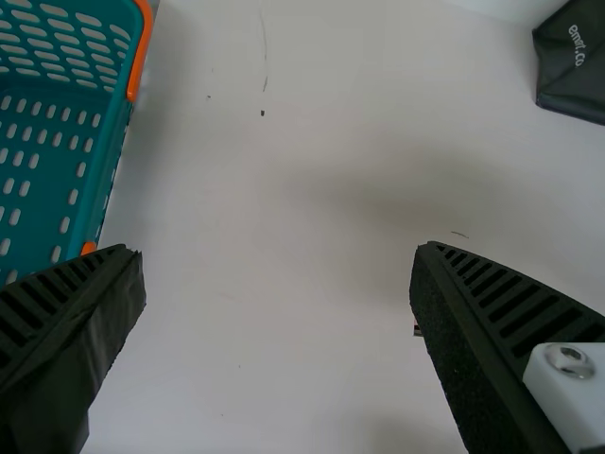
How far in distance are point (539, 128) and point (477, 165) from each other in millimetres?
116

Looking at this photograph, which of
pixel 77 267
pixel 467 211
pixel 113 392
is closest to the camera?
pixel 77 267

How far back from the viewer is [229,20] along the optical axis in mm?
416

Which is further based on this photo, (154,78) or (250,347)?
(154,78)

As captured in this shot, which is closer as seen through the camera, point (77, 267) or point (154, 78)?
point (77, 267)

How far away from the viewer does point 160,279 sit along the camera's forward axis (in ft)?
1.104

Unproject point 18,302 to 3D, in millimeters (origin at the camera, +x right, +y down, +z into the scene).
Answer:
(-64, 18, 82)

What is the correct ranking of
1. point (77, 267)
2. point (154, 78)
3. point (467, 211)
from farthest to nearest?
point (467, 211) → point (154, 78) → point (77, 267)

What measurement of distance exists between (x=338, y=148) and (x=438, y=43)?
0.693 feet

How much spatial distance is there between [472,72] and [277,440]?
47.8 centimetres

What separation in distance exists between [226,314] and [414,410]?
0.206 m

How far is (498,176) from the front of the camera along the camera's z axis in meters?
0.443

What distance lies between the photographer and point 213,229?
35.7 centimetres

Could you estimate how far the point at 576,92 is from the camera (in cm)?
45.8

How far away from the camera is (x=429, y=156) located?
0.428m

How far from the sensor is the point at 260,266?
14.10 inches

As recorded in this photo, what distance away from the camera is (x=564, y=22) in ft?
1.522

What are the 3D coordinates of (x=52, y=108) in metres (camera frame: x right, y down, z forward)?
(-0.325, -0.146, 0.474)

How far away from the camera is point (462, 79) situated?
46.5cm

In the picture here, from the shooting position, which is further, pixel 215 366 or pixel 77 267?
pixel 215 366

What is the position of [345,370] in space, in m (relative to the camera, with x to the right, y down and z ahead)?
(0.041, 0.143, 0.352)

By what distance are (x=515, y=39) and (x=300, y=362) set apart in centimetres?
50.7

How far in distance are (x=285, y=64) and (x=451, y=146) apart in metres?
0.216
